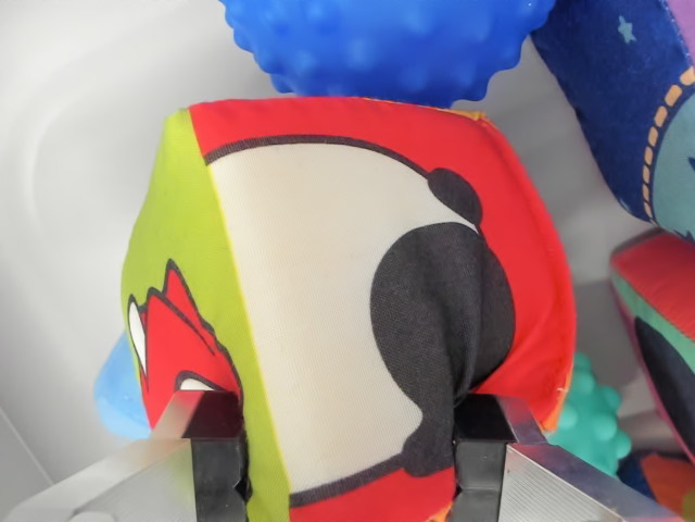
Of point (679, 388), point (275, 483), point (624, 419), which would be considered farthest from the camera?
point (624, 419)

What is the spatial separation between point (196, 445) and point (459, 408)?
6.1 cm

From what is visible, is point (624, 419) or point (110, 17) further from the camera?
point (624, 419)

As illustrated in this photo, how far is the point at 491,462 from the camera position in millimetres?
122

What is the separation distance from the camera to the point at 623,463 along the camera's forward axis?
8.82 inches

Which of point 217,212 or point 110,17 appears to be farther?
point 110,17

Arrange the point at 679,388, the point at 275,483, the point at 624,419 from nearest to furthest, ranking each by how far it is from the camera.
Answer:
the point at 275,483 → the point at 679,388 → the point at 624,419

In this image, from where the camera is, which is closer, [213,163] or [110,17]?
[213,163]

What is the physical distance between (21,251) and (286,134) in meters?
0.14

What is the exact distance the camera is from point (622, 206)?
0.589 feet

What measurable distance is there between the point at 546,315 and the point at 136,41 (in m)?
0.15

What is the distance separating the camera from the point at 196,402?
0.13m

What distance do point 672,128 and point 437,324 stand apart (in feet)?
0.23

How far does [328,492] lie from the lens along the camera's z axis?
111 mm

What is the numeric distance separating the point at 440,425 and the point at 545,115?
116 mm

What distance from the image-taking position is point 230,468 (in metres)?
0.12

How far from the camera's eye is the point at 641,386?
8.57 inches

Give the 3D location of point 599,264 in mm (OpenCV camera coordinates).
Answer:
(89, 1, 201)

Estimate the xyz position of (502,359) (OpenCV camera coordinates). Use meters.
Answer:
(0.038, 0.025, 0.141)

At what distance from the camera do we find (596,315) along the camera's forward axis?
0.21 meters

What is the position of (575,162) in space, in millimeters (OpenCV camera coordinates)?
(76, -34, 190)

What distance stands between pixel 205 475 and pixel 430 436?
0.05 meters

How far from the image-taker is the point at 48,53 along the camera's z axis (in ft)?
0.60
